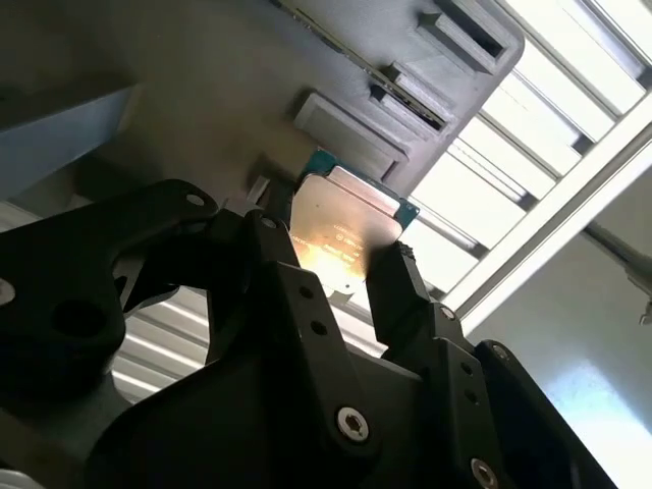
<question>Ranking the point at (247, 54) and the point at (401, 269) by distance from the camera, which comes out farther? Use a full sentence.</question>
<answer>In this photo, of the point at (247, 54) and the point at (401, 269), the more distant one is the point at (247, 54).</answer>
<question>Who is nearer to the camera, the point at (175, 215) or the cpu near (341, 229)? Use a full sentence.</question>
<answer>Of the point at (175, 215) and the cpu near (341, 229), the camera is closer to the point at (175, 215).</answer>
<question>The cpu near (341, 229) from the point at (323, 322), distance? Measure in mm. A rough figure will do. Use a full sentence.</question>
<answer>From the cpu near (341, 229) to the point at (323, 322) it is 66 mm.</answer>
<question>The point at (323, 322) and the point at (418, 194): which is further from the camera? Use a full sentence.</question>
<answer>Of the pair the point at (323, 322) and the point at (418, 194), the one farther out is the point at (418, 194).</answer>
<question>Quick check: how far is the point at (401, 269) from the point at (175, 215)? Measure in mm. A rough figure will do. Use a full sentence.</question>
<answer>The distance from the point at (401, 269) to the point at (175, 215) is 77 mm.</answer>
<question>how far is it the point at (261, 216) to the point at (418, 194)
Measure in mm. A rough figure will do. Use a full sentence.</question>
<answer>Between the point at (261, 216) and the point at (418, 194), the distance is 132 mm.</answer>
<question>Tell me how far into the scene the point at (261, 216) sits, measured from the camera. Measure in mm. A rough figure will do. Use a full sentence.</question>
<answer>The distance between the lens and the point at (261, 216) is 119 mm.</answer>
